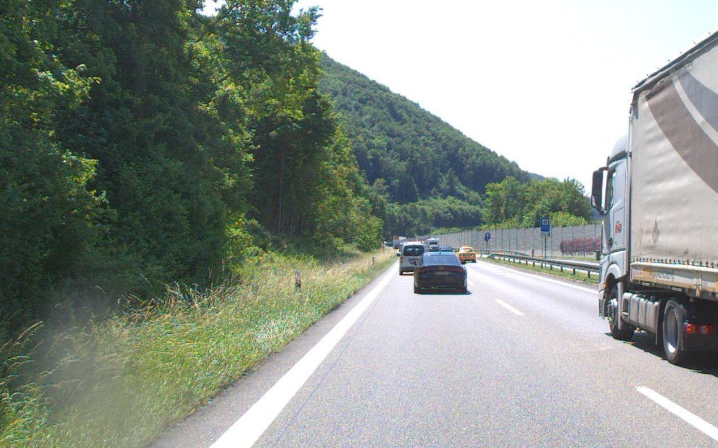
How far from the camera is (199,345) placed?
1053 cm

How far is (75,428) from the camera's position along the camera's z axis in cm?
643

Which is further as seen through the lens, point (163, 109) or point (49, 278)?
point (163, 109)

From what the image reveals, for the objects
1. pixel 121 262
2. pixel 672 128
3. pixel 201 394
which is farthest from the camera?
pixel 121 262

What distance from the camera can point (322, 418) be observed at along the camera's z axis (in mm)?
8320

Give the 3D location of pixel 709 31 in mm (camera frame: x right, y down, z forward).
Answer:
(4231, -2218, 10805)

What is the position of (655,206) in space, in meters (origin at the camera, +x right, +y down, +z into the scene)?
(4.36, -0.26, 13.20)

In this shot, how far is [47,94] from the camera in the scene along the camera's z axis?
1332 cm

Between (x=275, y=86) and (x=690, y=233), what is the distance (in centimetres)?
6060

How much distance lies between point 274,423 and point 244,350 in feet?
11.8

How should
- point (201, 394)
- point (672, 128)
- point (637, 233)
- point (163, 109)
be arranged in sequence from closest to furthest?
point (201, 394), point (672, 128), point (637, 233), point (163, 109)

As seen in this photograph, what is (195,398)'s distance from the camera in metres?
8.85

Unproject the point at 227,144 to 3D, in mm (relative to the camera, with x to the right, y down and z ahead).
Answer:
(-4038, -2332, 28708)

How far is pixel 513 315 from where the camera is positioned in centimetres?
2117

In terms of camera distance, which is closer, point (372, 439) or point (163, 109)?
point (372, 439)

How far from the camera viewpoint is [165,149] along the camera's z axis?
22722 mm

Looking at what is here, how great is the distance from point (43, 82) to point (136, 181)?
7.21 metres

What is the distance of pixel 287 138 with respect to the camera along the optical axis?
7617 cm

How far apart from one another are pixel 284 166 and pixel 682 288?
219ft

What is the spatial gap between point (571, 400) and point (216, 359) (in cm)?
391

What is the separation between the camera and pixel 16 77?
12995 mm

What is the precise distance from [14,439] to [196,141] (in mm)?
18680

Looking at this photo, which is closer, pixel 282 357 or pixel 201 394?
pixel 201 394
